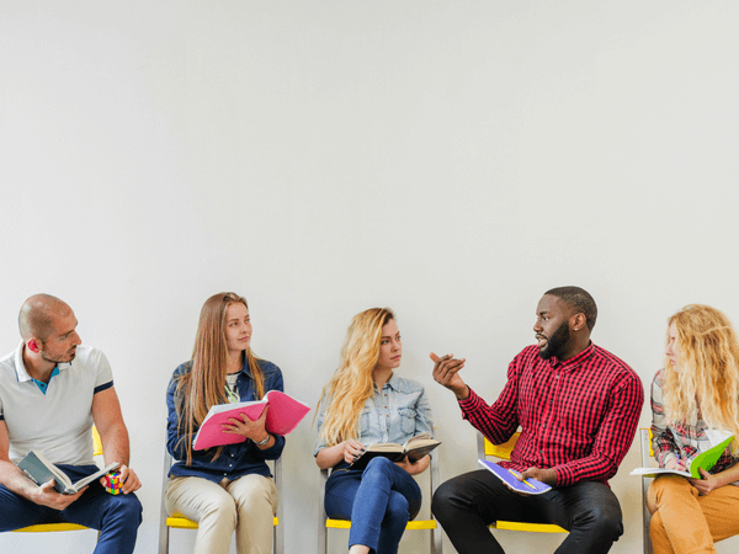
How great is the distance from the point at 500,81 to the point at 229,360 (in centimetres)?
191

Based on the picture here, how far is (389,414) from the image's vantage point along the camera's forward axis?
2995 mm

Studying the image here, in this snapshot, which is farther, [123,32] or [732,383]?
[123,32]

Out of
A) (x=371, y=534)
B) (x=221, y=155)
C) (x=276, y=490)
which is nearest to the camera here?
(x=371, y=534)

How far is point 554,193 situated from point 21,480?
2616 millimetres

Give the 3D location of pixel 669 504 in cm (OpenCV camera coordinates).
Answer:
(105, 80, 236)

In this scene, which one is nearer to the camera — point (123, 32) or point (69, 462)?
point (69, 462)

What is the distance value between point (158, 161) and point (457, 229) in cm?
153

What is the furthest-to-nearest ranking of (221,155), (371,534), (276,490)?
(221,155), (276,490), (371,534)

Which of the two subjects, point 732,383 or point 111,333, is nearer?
point 732,383

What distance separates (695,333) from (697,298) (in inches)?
28.6

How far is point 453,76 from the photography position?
11.2ft

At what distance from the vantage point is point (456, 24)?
3.44 meters

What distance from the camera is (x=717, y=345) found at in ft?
8.52

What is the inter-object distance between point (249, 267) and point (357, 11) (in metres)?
1.44

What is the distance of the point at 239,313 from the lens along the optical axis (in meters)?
2.97

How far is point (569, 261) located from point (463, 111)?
920mm

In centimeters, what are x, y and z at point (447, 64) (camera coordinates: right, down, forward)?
(40, -108, 342)

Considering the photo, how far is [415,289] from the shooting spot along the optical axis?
3339 mm

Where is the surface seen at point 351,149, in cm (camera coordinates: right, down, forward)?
(-9, -65, 342)

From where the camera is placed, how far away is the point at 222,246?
3342 mm

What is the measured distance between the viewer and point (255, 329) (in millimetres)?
3317

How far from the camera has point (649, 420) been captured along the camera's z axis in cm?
317
